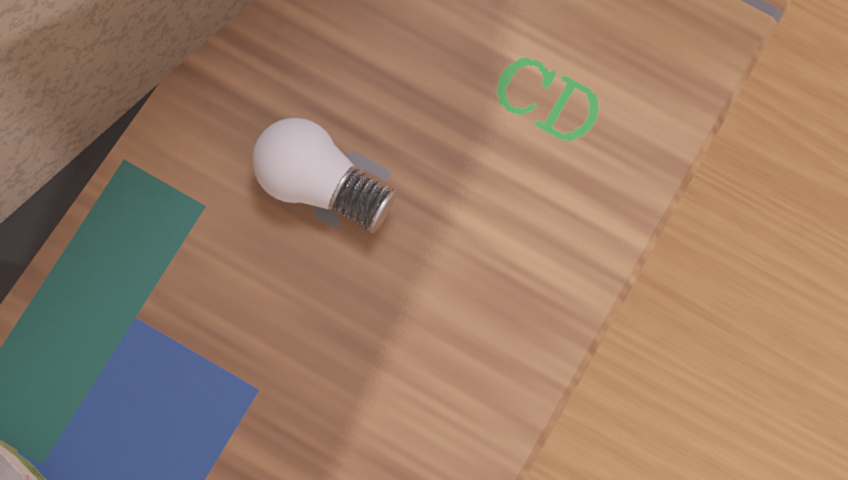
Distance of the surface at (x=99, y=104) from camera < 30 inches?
Yes
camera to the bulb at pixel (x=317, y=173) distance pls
13.4 inches
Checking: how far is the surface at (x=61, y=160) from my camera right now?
13.9 inches
